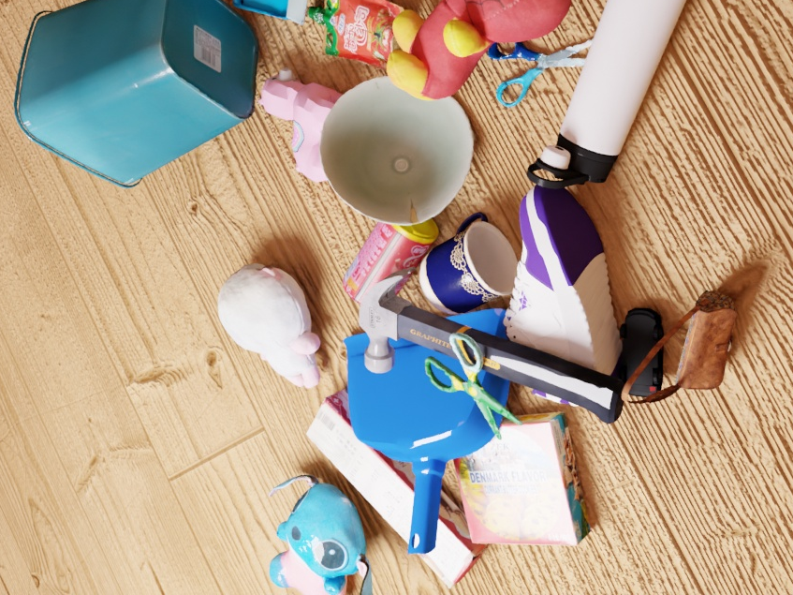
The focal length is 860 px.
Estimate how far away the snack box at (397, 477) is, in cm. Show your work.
Opposite edges: (322, 404), (473, 565)
True size across the view ~ 27.9 cm
Size in the image = sqrt((473 - 322)**2 + (565 - 404)**2) = 221 px
Distance = focal length * true size / size in the image = 860 * 27.9 / 221 = 108.6 cm
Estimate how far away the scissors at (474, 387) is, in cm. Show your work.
Opposite edges: (425, 359), (501, 437)
True size across the view ~ 11.2 cm
Size in the image = sqrt((501 - 425)**2 + (437 - 359)**2) = 109 px
Distance = focal length * true size / size in the image = 860 * 11.2 / 109 = 88.4 cm
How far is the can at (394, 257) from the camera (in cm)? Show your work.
Opposite edges: (343, 282), (434, 221)
True size across the view ~ 12.9 cm
Size in the image = sqrt((434 - 343)**2 + (282 - 221)**2) = 110 px
Distance = focal length * true size / size in the image = 860 * 12.9 / 110 = 100.9 cm
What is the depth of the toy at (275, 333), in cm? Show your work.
Opposite edges: (217, 297), (319, 371)
True size across the view ~ 16.3 cm
Size in the image = sqrt((319 - 217)**2 + (371 - 297)**2) = 126 px
Distance = focal length * true size / size in the image = 860 * 16.3 / 126 = 111.3 cm
